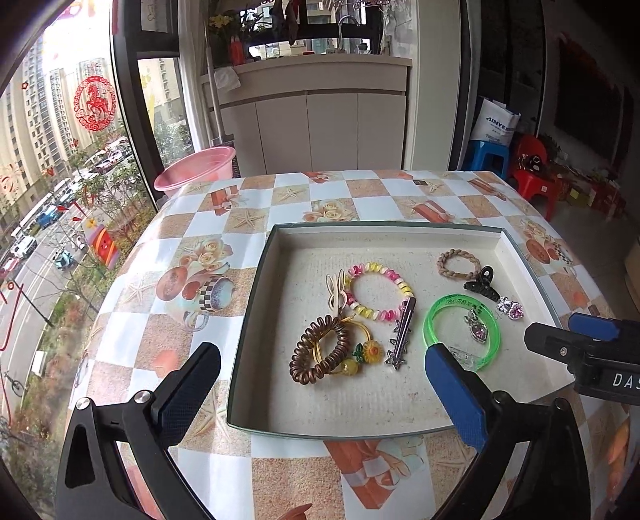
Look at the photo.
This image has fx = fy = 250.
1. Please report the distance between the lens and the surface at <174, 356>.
About 7.5 in.
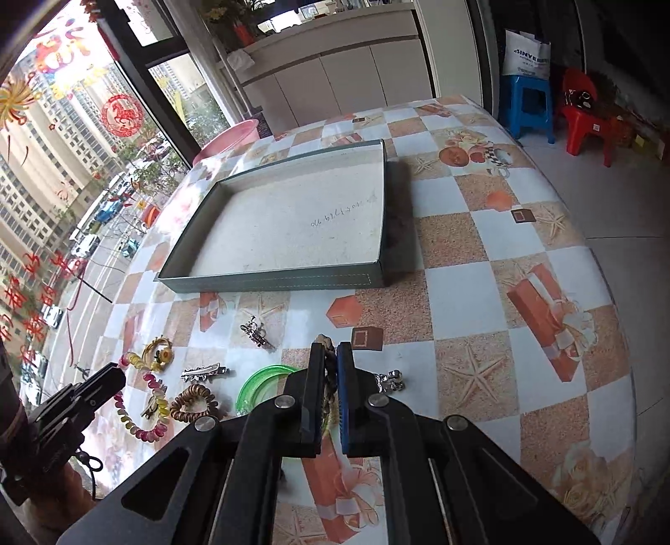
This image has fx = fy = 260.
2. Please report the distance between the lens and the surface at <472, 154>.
About 10.8 in.
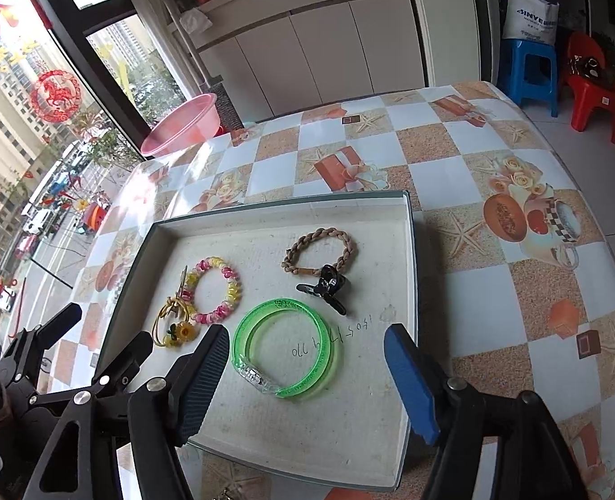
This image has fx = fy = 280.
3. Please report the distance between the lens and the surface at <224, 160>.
About 15.5 in.
